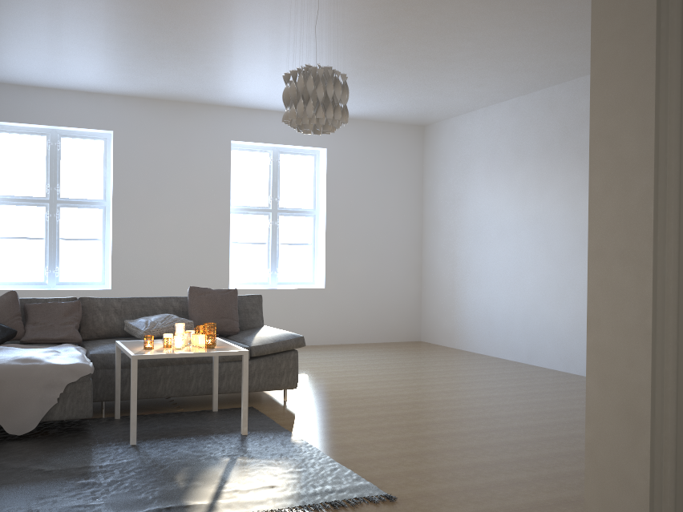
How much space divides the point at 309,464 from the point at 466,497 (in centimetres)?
85

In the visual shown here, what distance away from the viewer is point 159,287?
784 centimetres

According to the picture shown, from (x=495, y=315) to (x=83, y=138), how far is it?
4907 mm

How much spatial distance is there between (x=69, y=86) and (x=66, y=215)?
137cm

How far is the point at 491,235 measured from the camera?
26.0 feet

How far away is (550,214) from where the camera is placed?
706cm

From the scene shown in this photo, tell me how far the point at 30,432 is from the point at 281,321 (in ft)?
14.5

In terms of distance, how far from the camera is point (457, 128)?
8.56 metres

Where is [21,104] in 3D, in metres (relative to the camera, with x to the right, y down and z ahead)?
(-3.29, -1.56, 7.25)

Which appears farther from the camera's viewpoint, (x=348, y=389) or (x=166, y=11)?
(x=348, y=389)

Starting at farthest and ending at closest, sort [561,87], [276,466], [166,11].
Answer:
1. [561,87]
2. [166,11]
3. [276,466]

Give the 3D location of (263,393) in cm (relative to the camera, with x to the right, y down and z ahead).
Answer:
(-61, 107, 553)

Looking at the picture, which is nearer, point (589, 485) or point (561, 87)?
point (589, 485)

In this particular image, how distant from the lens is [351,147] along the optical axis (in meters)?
8.83

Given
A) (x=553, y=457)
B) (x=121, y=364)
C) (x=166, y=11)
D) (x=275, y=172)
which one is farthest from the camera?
(x=275, y=172)

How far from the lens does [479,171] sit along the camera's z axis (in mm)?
8136

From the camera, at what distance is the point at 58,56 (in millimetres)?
6169

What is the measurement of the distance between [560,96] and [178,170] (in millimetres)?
4115

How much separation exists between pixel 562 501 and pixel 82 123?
246 inches

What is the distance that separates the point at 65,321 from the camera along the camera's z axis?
512 centimetres

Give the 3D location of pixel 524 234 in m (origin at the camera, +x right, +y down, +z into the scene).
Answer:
(1.90, -0.22, 7.41)

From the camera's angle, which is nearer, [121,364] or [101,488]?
[101,488]

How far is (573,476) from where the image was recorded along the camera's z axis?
138 inches
